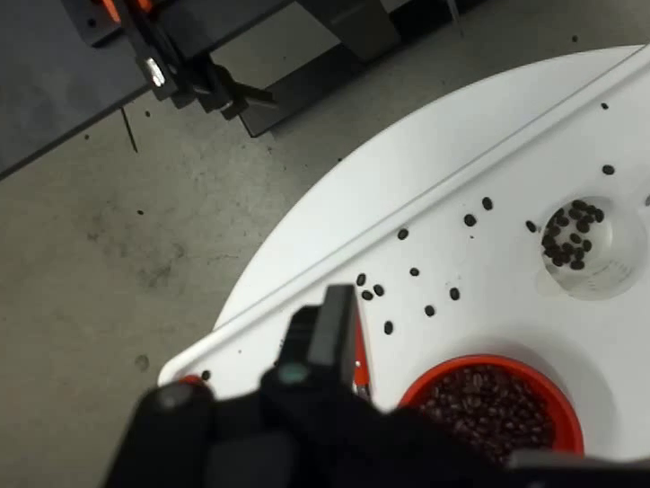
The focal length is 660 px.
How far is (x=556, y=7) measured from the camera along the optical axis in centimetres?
121.4

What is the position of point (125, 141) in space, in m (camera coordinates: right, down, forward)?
(-0.410, -0.213, 1.429)

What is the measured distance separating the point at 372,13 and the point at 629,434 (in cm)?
64.5

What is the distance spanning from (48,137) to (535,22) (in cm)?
100.4

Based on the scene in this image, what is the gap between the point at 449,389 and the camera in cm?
57.5

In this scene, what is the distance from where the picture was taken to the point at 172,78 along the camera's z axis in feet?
1.455

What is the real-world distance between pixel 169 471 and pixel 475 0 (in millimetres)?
1241

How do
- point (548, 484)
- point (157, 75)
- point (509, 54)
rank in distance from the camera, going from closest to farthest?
point (548, 484), point (157, 75), point (509, 54)

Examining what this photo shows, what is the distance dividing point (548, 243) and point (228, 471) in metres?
0.491

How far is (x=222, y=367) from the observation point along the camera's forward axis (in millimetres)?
647

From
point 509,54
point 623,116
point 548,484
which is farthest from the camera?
point 509,54

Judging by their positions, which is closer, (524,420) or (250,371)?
(524,420)

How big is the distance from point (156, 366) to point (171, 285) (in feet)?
0.613

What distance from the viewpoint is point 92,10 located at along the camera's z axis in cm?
47.2

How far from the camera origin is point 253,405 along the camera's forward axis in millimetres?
118

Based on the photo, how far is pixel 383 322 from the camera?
0.608 m

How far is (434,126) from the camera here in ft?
1.900

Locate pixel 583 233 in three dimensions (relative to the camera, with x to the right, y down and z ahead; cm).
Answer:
(22.6, -0.9, 55.3)

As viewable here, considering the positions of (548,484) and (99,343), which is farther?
(99,343)

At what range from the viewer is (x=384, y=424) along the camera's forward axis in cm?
9.6

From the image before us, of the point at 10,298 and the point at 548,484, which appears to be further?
the point at 10,298

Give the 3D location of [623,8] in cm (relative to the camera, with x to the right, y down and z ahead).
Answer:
(56.5, -44.8, 118.7)

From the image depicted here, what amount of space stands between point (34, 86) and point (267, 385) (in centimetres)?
45.3
